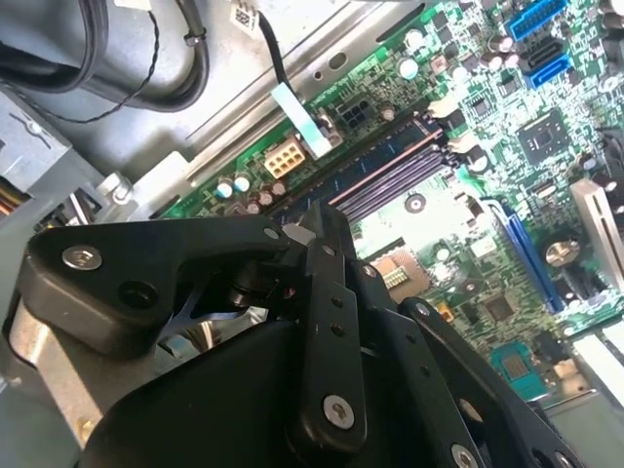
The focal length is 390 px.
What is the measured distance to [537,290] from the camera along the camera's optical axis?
24.5cm

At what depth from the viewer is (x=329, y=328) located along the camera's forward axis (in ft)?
0.266

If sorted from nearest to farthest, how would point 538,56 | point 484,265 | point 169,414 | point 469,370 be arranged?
point 169,414 → point 469,370 → point 538,56 → point 484,265

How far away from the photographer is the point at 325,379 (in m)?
0.067

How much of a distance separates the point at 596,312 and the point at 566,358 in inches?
1.53

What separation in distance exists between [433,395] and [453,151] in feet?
0.455

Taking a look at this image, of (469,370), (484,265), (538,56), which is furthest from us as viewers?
(484,265)

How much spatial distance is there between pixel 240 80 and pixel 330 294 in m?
0.141

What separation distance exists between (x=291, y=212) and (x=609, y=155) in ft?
0.554

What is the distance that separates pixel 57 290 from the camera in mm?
63

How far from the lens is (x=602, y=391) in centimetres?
24.2

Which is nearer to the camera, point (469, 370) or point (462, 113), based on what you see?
point (469, 370)

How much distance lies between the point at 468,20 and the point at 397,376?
6.33 inches

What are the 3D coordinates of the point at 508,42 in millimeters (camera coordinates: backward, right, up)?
(-163, 84, 82)

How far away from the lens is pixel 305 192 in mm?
194

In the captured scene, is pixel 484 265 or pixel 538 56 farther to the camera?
pixel 484 265

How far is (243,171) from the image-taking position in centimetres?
20.0

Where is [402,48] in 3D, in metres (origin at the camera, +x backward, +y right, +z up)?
(-0.173, 0.041, 0.084)

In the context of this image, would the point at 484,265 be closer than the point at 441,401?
No

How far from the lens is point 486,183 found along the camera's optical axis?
21.0cm

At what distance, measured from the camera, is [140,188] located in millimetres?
211

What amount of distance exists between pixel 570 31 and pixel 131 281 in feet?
0.667

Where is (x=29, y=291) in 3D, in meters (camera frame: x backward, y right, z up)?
(-0.064, -0.048, -0.010)
